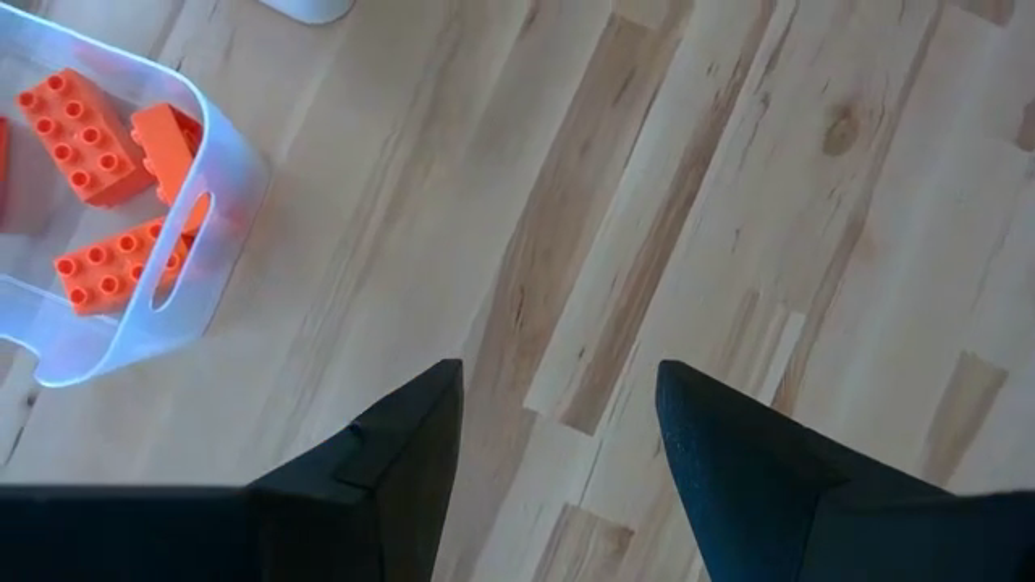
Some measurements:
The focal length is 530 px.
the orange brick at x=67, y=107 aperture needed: 3.6 centimeters.
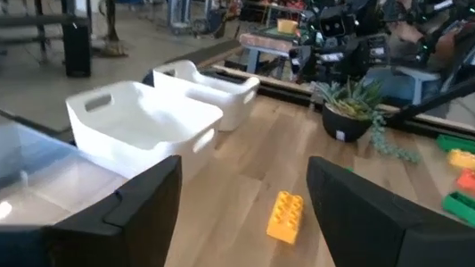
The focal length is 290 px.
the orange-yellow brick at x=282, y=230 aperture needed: 3.3 centimeters.
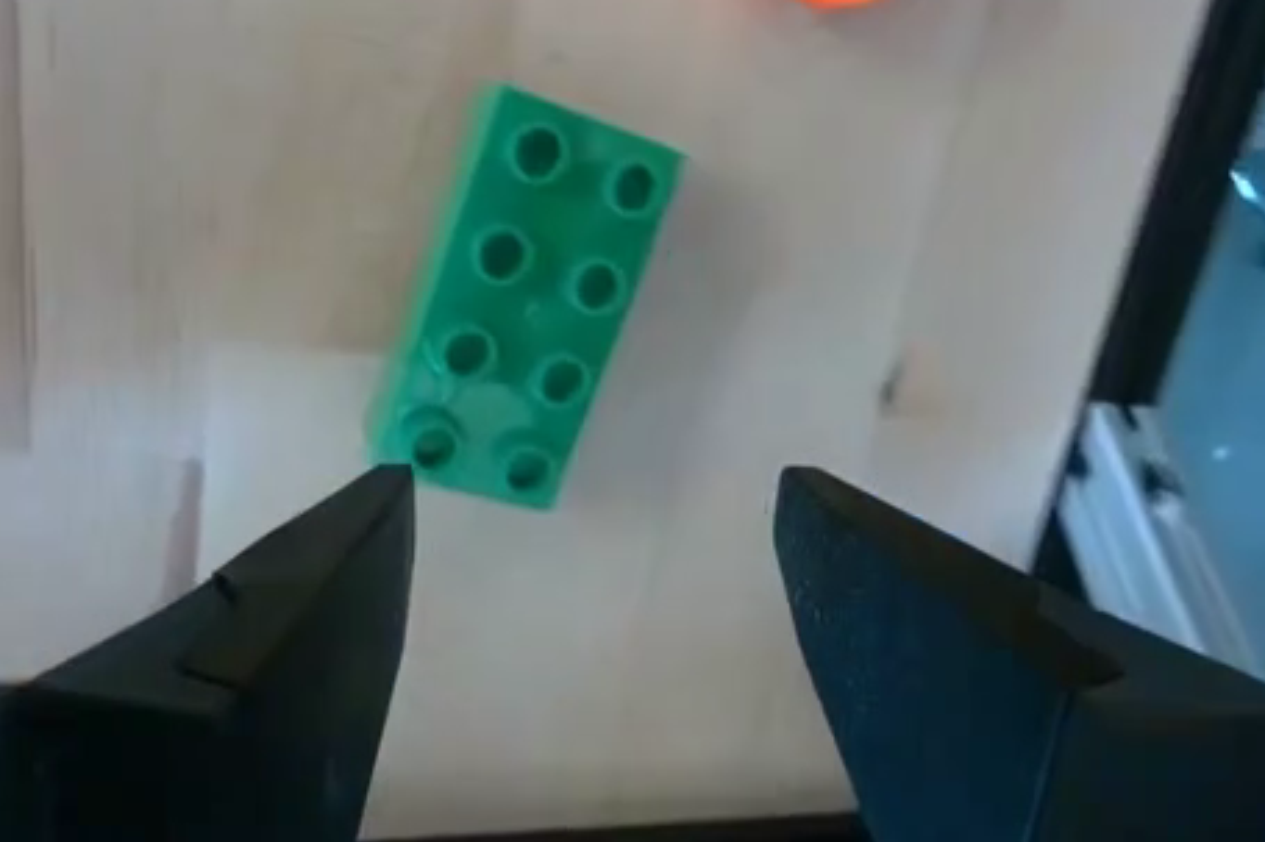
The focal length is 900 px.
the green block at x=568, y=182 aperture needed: 3.2 centimeters.
